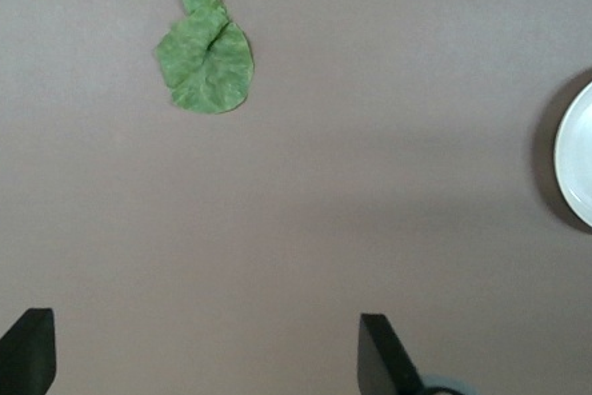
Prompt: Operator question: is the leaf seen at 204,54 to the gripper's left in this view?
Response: yes

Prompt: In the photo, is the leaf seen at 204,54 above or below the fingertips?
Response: Above.

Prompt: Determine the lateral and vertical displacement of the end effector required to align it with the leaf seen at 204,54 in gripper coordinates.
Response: 2.9 centimetres to the left, 12.3 centimetres up.

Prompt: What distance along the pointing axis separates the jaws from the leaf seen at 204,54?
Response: Roughly 40.9 centimetres.

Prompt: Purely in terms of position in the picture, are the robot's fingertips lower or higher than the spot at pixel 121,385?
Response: Higher.

